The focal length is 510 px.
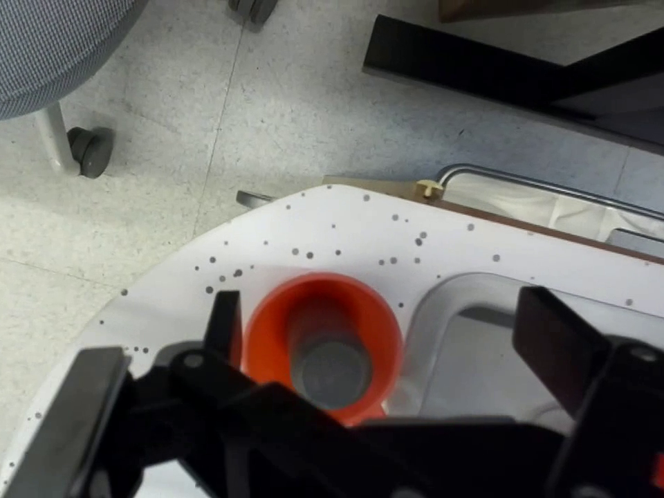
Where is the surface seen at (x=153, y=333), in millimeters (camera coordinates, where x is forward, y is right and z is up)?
(214, -77, -36)

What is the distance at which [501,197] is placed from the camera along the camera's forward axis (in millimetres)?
351

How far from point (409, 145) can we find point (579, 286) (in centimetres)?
56.7

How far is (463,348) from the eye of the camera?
0.961 feet

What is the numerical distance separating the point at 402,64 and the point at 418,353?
1.970ft

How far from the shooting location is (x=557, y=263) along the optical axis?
22.2 centimetres

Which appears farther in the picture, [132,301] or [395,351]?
[132,301]

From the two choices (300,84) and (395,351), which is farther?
(300,84)

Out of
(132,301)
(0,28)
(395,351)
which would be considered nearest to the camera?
(395,351)

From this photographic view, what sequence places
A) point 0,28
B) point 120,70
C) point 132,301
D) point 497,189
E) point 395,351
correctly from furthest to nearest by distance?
1. point 120,70
2. point 497,189
3. point 0,28
4. point 132,301
5. point 395,351

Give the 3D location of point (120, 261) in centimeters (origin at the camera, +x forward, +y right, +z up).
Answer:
(75.3, -32.3, -2.0)

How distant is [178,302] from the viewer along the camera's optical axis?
0.214 meters

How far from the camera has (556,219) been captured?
13.86 inches

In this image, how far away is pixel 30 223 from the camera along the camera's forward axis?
73.4 centimetres

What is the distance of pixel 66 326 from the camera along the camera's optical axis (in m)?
0.762

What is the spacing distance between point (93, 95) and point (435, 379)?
661 millimetres

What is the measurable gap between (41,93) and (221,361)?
28.2 cm

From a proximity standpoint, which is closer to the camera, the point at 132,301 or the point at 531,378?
the point at 132,301

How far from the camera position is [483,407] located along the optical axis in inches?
11.81

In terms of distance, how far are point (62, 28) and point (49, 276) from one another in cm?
55.8

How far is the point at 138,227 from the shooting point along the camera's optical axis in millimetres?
749

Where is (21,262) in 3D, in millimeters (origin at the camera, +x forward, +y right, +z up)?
(742, -473, -21)

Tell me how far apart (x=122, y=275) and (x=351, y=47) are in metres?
0.483
